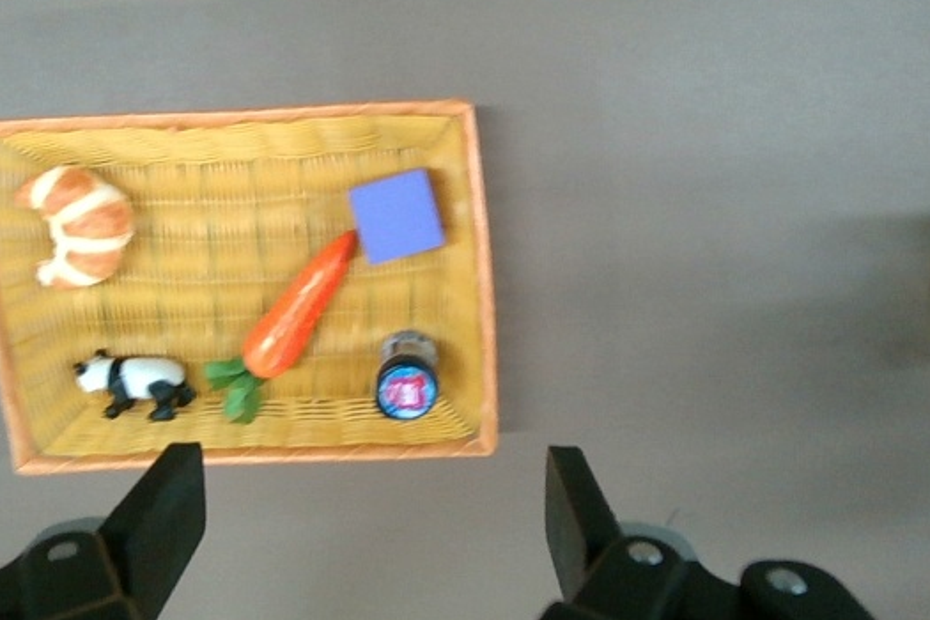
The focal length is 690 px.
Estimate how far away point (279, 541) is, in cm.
63.3
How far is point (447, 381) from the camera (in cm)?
58.5
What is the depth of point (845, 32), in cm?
57.6
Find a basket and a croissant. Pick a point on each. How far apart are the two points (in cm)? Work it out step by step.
Basket: at (240, 193), depth: about 58.6 cm
Croissant: at (85, 211), depth: about 53.7 cm
Offset in the image plane: about 11.1 cm
Depth offset = 58.6 - 53.7 = 4.9 cm
Total distance = sqrt(offset in the image plane^2 + depth offset^2) = sqrt(11.1^2 + 4.9^2) = 12.1 cm
